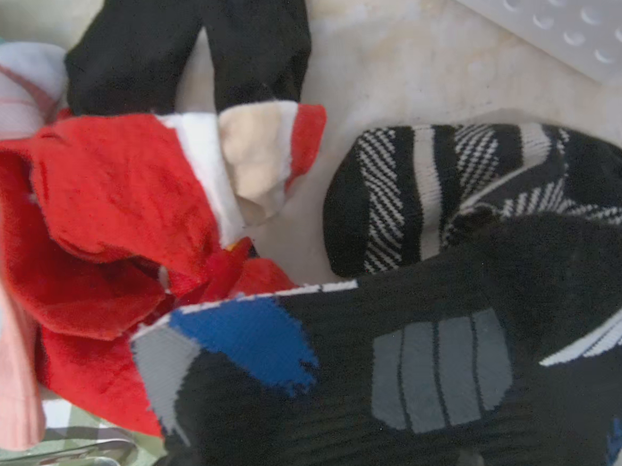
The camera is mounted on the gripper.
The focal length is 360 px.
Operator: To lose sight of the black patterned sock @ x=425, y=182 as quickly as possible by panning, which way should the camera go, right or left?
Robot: left
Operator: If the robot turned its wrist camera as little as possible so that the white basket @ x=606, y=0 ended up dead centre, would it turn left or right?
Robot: right
